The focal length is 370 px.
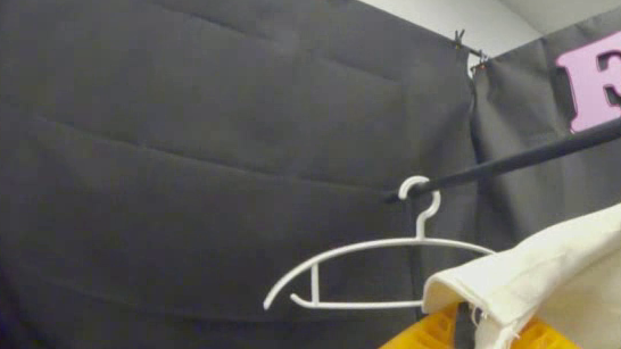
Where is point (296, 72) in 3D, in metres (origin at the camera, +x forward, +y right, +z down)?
(1.053, -0.055, -0.334)

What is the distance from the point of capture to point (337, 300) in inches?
33.95

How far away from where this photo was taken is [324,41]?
1136 millimetres

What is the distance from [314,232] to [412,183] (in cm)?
46.6

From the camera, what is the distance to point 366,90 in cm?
112.2

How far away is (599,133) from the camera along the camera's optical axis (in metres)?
0.235

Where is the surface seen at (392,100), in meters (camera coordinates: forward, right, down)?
(1.140, 0.265, -0.274)

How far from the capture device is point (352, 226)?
944mm

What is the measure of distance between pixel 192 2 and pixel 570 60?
1.247 m

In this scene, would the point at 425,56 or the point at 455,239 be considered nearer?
the point at 455,239

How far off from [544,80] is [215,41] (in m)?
1.063

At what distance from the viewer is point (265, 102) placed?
982mm

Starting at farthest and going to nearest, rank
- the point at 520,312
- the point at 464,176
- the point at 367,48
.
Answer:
the point at 367,48, the point at 464,176, the point at 520,312

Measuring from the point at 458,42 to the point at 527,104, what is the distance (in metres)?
0.529

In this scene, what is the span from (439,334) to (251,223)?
76.9 centimetres

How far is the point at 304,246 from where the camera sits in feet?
2.910

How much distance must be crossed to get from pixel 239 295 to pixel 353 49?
922mm

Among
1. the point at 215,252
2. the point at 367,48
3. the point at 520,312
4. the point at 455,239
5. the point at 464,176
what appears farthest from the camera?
the point at 367,48

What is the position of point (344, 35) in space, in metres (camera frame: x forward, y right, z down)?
(1.173, 0.090, -0.534)

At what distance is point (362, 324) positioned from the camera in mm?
861

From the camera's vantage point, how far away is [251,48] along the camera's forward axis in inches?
40.27

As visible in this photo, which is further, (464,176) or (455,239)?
(455,239)
